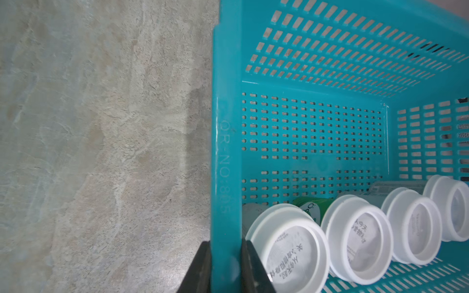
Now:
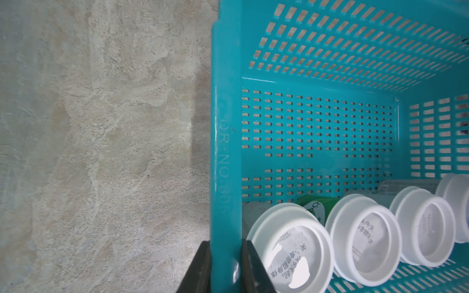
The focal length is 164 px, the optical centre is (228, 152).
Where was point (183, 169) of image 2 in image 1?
[204, 196]
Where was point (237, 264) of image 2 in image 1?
moved
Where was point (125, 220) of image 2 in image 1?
[143, 242]
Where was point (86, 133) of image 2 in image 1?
[117, 153]
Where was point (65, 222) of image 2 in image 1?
[85, 240]
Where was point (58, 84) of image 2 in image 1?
[97, 104]
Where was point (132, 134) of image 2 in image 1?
[160, 158]
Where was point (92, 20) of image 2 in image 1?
[137, 48]
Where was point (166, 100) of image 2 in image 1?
[195, 128]
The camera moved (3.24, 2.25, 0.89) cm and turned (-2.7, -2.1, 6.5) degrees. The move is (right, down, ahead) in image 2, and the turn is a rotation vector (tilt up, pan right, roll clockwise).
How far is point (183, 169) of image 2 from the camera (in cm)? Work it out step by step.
In image 1: (204, 196)
Lens distortion: small
Corrected for the turn = (204, 196) rotated by (2.7, 2.1, -6.5) degrees = (215, 190)
Disparity in x = 215 - 183 = 32 px
Pixels from centre = 215 - 228 = -13 px
Depth = (focal length * move right - pixels from centre * move ahead) / disparity = (164 * 3.24 - (-13) * 0.89) / 32 = (531.36 - (-11.57)) / 32 = 542.93 / 32 = 17.0 cm
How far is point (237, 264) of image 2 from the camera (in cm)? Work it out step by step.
In image 1: it moved, so can't triangulate
Depth by eye ≈ 7.8 cm
